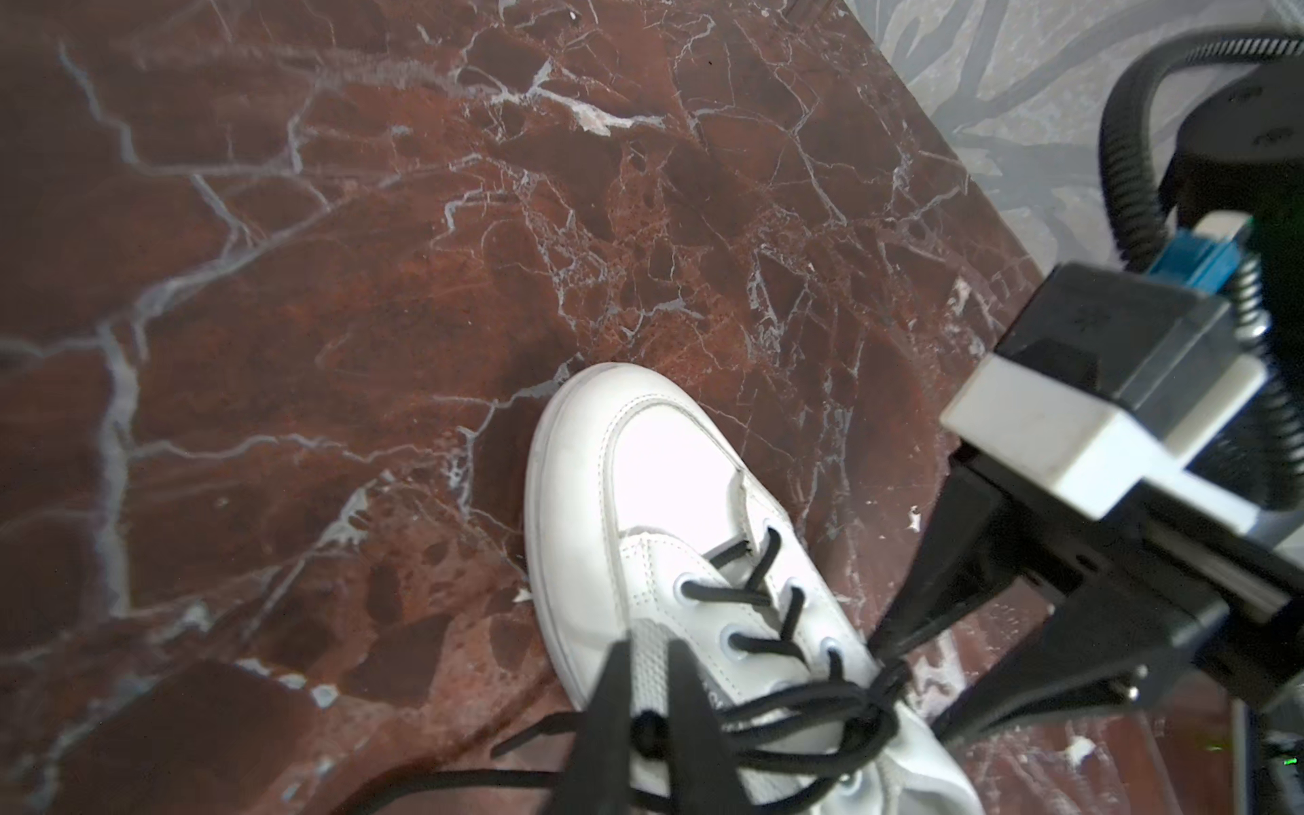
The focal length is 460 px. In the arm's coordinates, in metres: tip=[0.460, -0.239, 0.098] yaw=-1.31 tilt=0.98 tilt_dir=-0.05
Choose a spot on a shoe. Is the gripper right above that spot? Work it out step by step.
Shoe: pixel (663, 547)
Spot straight below the gripper: (645, 670)
Offset right in the image ≈ 0.022 m
Offset up in the image ≈ 0.029 m
Image right, in the arm's axes = (cos(yaw), sin(yaw)) = (cos(-1.31), sin(-1.31)) = (0.258, -0.966)
Image up, in the arm's axes = (-sin(yaw), cos(yaw)) = (0.966, 0.258)
Move = offset right × image right + offset up × image up = 0.022 × (0.258, -0.966) + 0.029 × (0.966, 0.258) = (0.034, -0.014) m
Goal = tip + move = (0.460, -0.239) + (0.034, -0.014) = (0.494, -0.253) m
Length of the move = √(0.034² + (-0.014)²) = 0.037 m
Lined up (within 0.02 m)? 0.037 ≥ 0.02, so no
